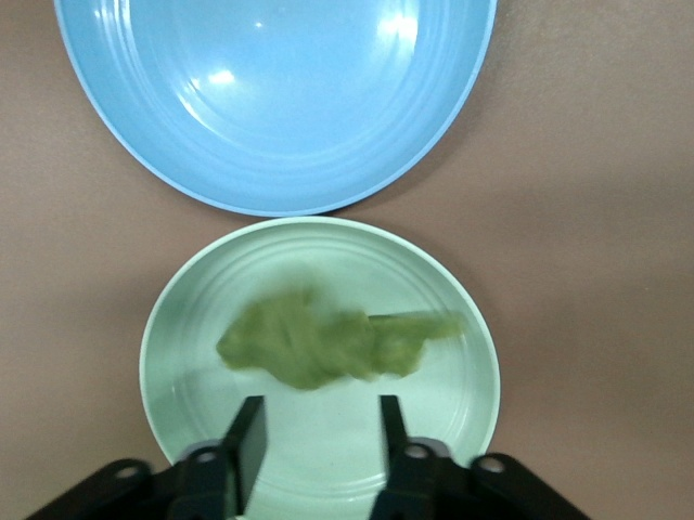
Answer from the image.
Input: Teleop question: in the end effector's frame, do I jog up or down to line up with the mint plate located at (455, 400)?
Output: In the gripper frame, pointing straight at the mint plate located at (455, 400) requires the gripper to move down.
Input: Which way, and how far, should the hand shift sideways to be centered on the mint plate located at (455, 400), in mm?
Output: Just about 70 mm right.
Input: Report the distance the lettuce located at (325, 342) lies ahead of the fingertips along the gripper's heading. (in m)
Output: 0.067 m.
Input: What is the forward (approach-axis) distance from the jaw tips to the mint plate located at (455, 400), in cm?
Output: The mint plate located at (455, 400) is 6.6 cm ahead.
